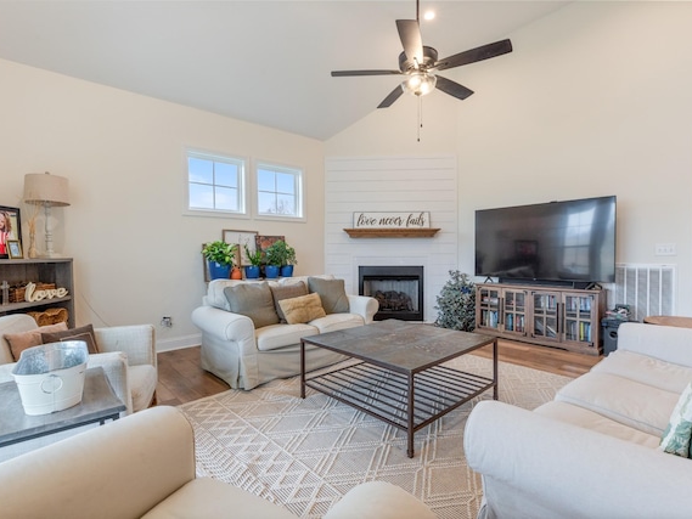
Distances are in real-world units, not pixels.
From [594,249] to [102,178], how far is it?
5187mm

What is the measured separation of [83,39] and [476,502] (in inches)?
170

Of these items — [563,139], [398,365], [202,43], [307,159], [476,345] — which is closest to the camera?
[398,365]

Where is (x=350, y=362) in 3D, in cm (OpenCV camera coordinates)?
(5, 101, 337)

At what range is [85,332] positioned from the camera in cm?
209

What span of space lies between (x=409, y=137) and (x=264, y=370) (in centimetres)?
397

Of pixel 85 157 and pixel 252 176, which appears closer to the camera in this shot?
pixel 85 157

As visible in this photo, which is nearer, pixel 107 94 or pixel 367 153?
pixel 107 94

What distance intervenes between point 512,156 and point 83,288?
5.23 metres

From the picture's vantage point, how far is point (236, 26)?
3199 millimetres

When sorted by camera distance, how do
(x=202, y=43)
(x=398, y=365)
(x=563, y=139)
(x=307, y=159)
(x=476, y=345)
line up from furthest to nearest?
(x=307, y=159) → (x=563, y=139) → (x=202, y=43) → (x=476, y=345) → (x=398, y=365)

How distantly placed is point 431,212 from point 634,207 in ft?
7.89

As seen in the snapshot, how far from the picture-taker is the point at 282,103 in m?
4.35

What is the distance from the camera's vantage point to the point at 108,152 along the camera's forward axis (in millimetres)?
3555

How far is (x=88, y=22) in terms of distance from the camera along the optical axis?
2.83 metres

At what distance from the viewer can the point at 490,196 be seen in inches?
190

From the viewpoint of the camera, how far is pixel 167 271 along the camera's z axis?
12.9 ft

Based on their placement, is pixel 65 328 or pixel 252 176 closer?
pixel 65 328

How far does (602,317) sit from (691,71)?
258 cm

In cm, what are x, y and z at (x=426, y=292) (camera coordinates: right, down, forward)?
(122, 49, 517)

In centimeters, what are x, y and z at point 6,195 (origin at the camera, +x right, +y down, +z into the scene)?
(-291, -56, 306)

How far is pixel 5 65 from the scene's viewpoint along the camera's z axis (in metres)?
3.02

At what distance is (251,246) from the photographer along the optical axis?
4549 mm
